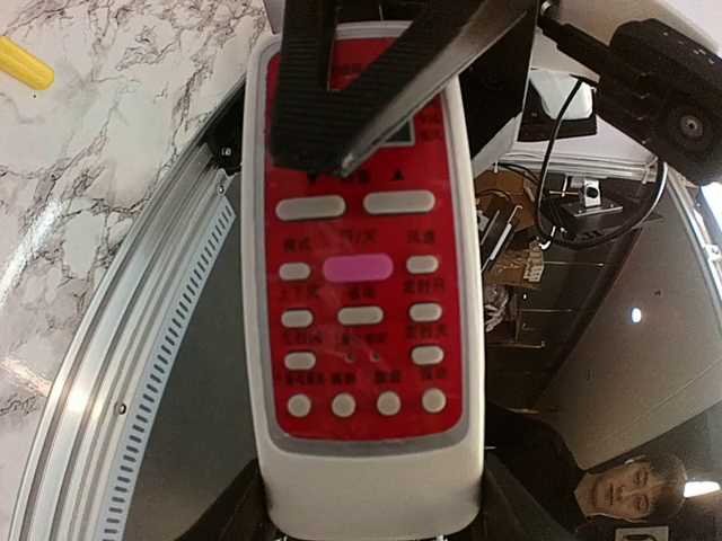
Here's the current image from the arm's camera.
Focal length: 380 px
[INFO] lens-to-point at (491,340) distance: 416 cm.
[INFO] the point at (204,143) depth value: 40 cm.
[INFO] depth reading for the point at (464,289): 8 cm.
[INFO] straight-line distance the point at (464,289) to the point at (62,450): 32 cm.
[INFO] estimated depth of the point at (62,450): 21 cm.
